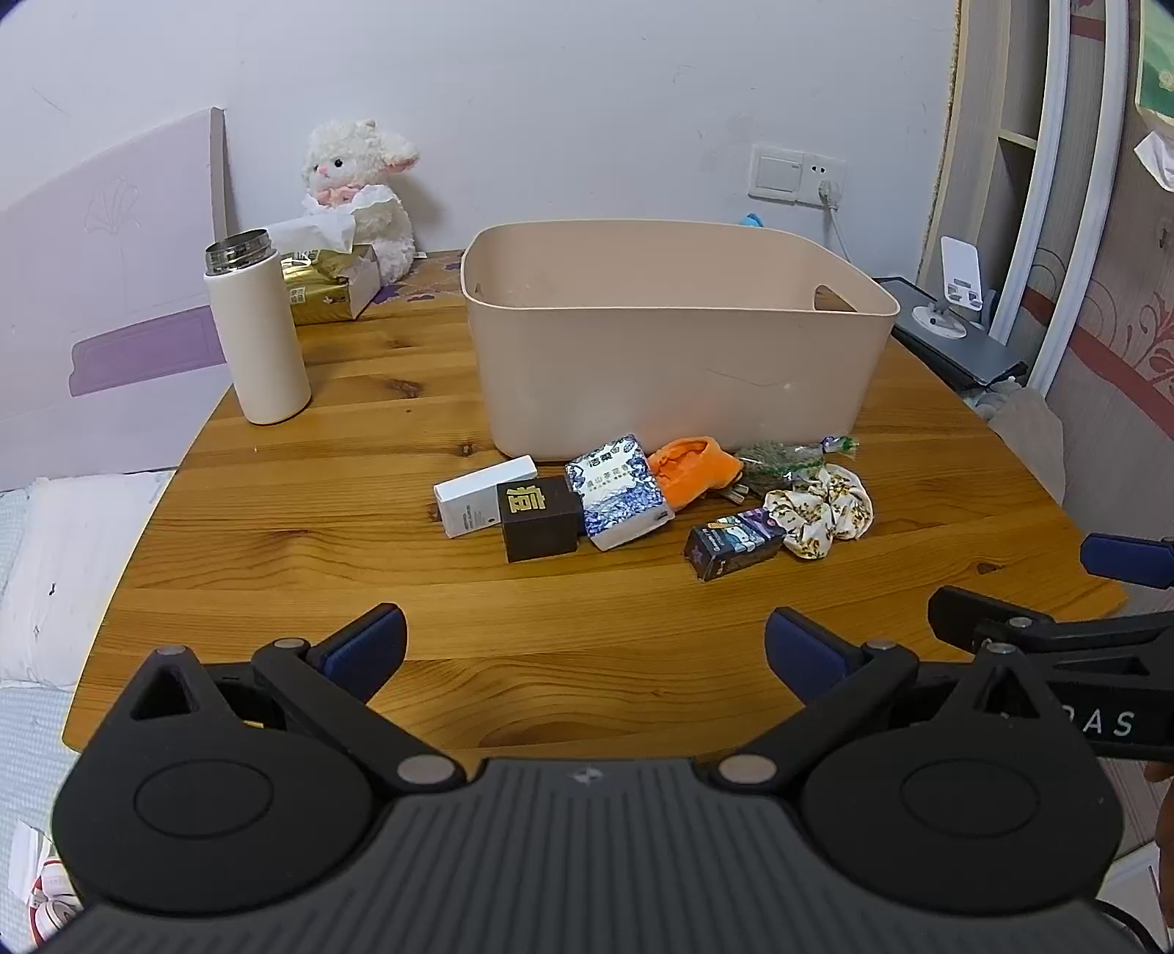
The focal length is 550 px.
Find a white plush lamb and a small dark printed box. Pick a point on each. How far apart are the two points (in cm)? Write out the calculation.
White plush lamb: at (348, 153), depth ≈ 53.1 cm
Small dark printed box: at (540, 511), depth ≈ 28.4 cm
Offset across the image ≈ 48.6 cm
Depth offset = 53.1 − 28.4 = 24.7 cm
Total distance = √(offset across the image² + depth offset²) = √(48.6² + 24.7²) = 54.5 cm
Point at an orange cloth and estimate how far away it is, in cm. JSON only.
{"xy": [687, 468], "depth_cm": 32.4}
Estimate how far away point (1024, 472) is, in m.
0.37
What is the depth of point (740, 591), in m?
0.28
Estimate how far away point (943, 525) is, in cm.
32.3
